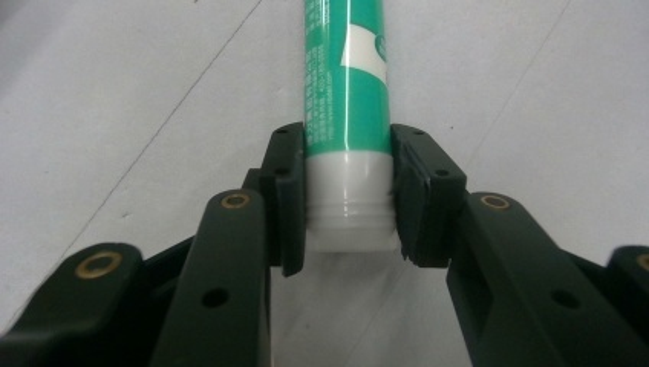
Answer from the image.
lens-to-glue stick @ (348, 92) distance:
8.0 cm.
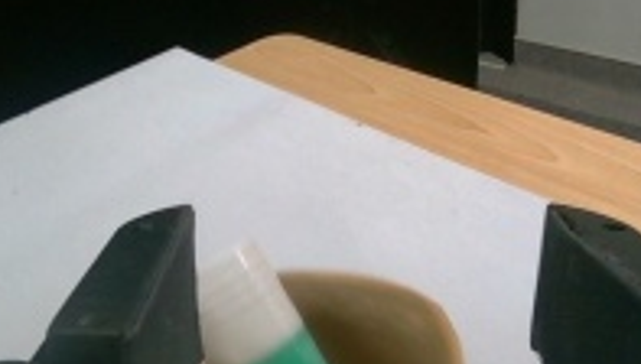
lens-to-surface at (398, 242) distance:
31.4 cm.
